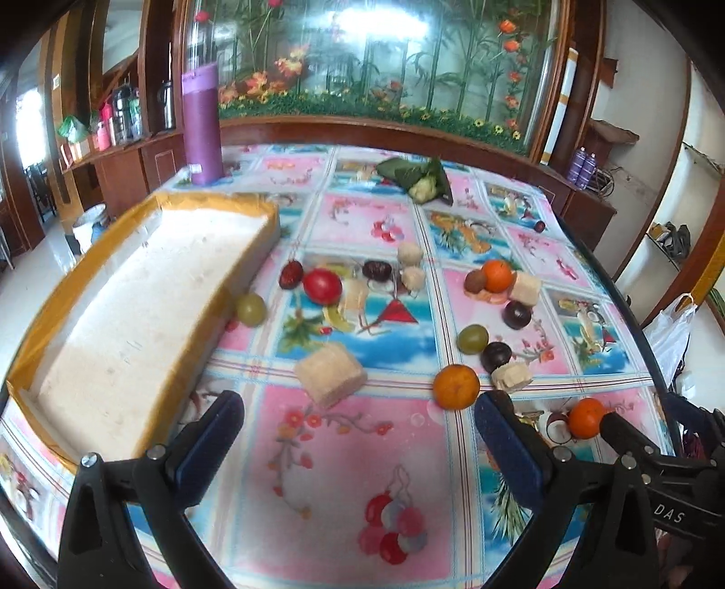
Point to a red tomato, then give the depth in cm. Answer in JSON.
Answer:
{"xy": [322, 286], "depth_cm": 21.7}

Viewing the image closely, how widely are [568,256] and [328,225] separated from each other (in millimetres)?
397

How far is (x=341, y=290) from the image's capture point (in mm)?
228

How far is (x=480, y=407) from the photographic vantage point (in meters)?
0.104

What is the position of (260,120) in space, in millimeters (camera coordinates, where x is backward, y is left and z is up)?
(-979, 438, 861)

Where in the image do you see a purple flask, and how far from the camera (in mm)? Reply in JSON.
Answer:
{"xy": [203, 123], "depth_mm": 320}

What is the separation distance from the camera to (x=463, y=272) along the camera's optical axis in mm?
286

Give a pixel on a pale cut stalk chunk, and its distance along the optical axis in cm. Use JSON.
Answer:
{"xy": [330, 372], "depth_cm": 15.6}

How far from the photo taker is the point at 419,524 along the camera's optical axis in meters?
0.124

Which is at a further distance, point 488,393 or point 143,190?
point 143,190

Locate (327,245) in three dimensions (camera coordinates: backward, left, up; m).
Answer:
(-0.290, 0.032, 0.071)

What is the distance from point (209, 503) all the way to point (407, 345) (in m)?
0.180

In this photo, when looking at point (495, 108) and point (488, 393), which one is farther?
point (495, 108)

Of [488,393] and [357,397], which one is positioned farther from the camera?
[357,397]

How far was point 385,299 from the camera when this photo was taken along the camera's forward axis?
0.244m

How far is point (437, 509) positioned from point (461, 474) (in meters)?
0.028

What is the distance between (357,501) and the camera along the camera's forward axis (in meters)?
0.133

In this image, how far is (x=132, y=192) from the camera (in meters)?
1.020

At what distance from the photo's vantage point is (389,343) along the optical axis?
0.213 meters

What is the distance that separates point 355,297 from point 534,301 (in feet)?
0.616
